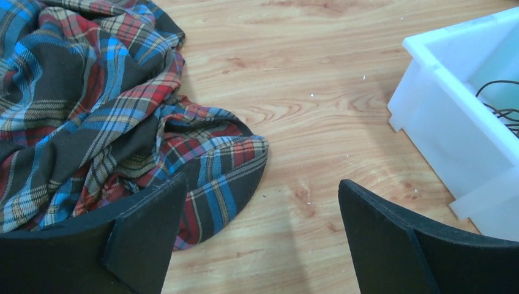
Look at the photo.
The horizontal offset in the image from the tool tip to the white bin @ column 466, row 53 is 0.175m to the right.
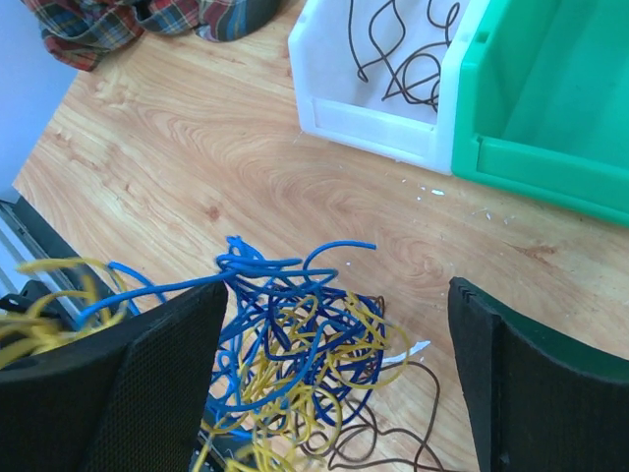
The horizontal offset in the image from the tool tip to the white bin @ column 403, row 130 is 0.035m to the right.
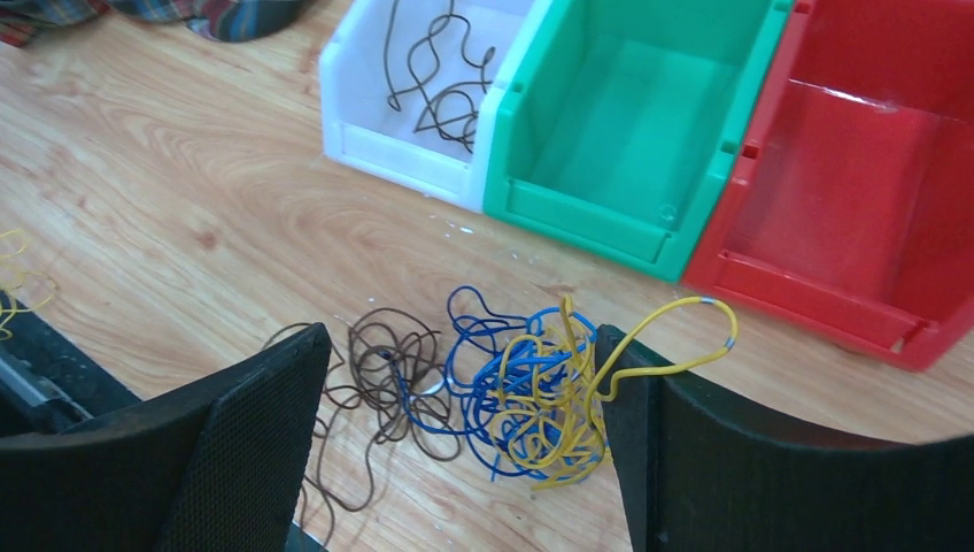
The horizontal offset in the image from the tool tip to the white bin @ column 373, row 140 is 0.064m to the left.
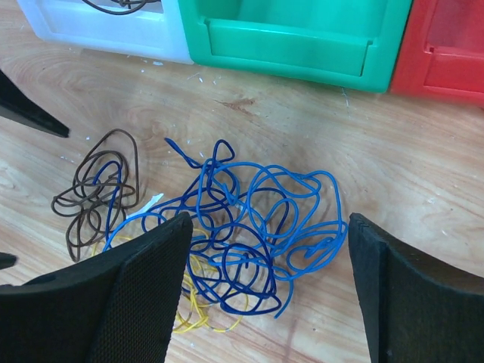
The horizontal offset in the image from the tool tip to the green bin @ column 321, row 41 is 0.025m to the right.
